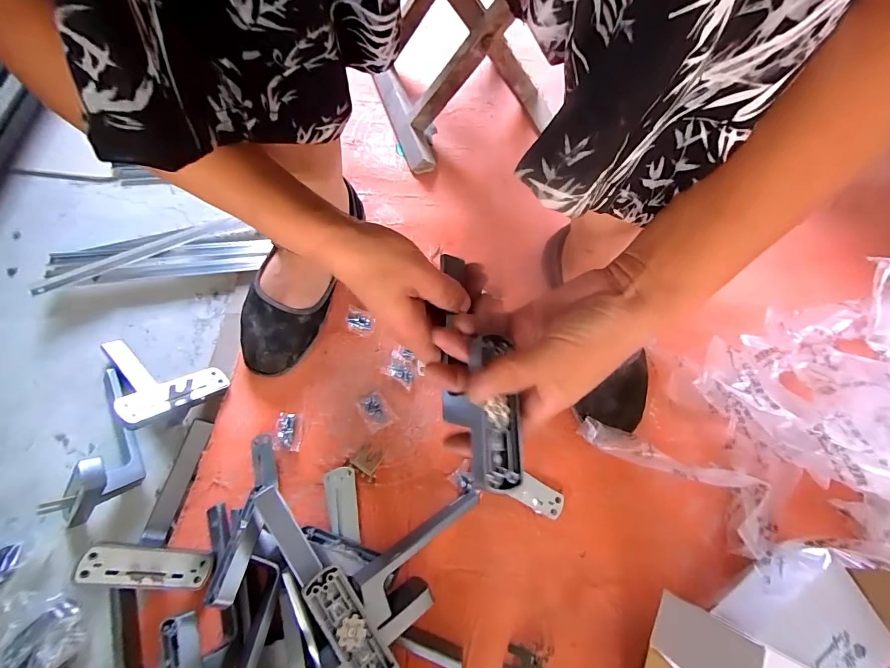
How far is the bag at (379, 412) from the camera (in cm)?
43.8
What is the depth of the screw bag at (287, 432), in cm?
42.8
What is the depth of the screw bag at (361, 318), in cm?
48.2
